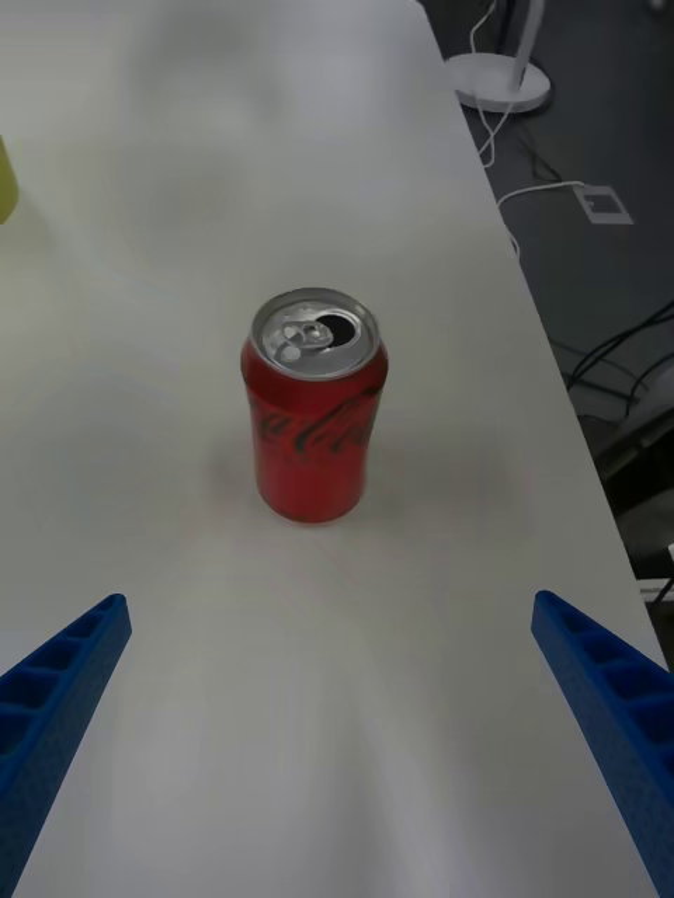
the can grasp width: 5.9cm
